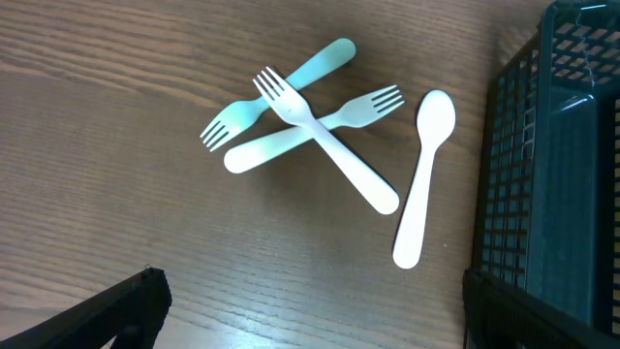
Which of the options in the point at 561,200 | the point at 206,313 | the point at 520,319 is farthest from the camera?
the point at 561,200

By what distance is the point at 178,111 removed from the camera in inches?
10.81

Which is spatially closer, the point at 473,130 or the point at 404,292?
the point at 404,292

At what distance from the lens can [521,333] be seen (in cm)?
6.7

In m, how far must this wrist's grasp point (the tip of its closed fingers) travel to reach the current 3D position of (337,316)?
0.179

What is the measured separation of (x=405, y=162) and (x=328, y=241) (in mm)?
96

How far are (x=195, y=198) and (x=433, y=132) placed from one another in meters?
0.214

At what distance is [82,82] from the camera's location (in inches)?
10.83

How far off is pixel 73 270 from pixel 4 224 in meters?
0.069

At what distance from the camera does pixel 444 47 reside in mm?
294

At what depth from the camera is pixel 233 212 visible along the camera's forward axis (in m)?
0.263

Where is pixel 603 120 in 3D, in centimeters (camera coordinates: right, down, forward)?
(26.0, -4.9, 27.9)

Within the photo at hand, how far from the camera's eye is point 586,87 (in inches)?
10.98

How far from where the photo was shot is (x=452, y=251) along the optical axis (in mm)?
265

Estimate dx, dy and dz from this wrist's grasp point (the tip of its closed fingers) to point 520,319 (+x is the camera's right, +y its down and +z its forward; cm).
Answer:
(4.6, -0.3, -2.9)

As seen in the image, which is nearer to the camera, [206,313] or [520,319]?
[520,319]

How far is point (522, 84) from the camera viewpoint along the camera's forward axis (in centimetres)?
23.1

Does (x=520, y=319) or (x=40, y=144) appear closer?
(x=520, y=319)

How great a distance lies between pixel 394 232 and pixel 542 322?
20.7 centimetres

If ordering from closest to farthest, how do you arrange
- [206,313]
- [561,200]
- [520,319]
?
[520,319] → [206,313] → [561,200]

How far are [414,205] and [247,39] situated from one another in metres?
0.210

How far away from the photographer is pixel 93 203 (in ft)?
0.851

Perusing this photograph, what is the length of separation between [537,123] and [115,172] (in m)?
0.319

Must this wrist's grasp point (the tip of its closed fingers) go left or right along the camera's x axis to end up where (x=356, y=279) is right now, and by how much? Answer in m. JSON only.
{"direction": "right", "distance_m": 0.037}

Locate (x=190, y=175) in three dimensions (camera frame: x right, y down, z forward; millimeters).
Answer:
(-103, 1, 266)

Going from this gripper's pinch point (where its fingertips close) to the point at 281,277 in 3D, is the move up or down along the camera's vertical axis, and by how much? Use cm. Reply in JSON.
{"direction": "down", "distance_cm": 5.0}

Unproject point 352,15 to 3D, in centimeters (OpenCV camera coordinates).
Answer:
(3.8, -15.0, 29.5)
